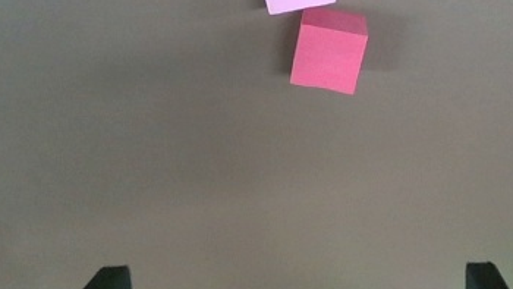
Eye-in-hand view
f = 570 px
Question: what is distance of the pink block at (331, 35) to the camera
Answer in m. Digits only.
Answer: 0.502

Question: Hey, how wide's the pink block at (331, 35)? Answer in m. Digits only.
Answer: 0.060

